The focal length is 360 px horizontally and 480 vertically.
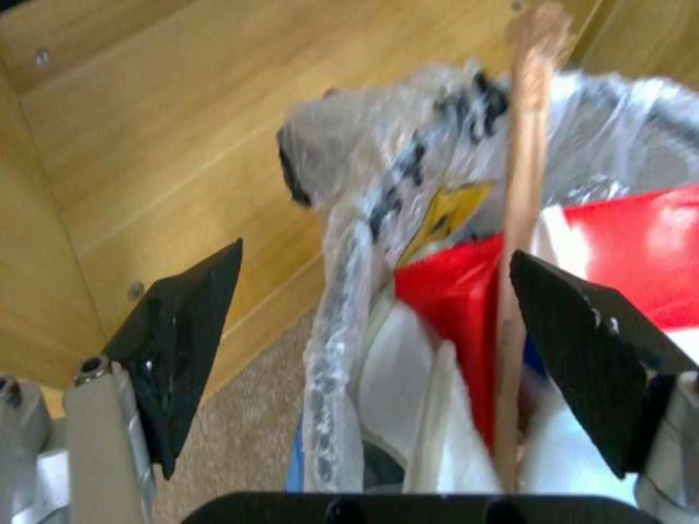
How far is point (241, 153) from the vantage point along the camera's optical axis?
1.123 ft

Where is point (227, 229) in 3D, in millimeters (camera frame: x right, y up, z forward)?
(-108, 23, 320)

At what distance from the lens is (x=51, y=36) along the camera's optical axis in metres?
0.375

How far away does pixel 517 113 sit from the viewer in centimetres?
14.7

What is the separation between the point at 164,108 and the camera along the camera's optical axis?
1.163ft

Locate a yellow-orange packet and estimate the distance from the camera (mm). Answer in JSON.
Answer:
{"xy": [451, 208], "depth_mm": 176}

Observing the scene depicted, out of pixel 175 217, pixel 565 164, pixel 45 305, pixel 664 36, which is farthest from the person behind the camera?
pixel 664 36

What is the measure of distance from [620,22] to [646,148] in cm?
43.4

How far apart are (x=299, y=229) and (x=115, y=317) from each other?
0.162 m

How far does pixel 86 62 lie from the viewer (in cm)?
36.8

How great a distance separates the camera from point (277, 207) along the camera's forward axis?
327 mm

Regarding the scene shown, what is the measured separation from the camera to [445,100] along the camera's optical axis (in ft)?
0.501

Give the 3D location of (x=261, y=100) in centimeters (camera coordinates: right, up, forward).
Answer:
(-8.7, 12.6, 36.2)

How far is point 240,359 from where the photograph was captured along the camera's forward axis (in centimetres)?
35.5

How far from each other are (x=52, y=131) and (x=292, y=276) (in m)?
0.262

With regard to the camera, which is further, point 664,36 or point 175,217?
point 664,36

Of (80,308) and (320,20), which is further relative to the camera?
(320,20)

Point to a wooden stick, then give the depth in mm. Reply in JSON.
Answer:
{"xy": [528, 175], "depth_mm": 150}

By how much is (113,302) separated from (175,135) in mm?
131
